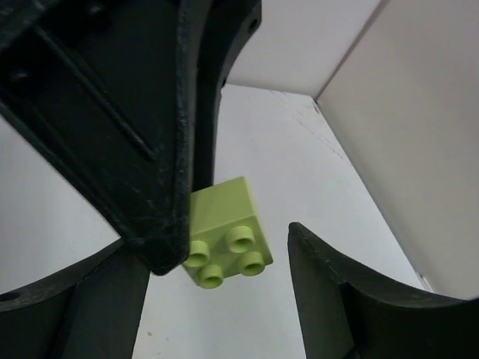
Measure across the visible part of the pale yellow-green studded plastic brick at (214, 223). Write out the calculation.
Physical size ≈ 3.5 cm
Opposite edges: (203, 189), (232, 275)
Apparent size = √((232 − 203)² + (275 − 189)²) = 91 px
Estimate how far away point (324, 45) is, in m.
0.807
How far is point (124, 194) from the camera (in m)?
0.106
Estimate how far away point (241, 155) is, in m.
0.655
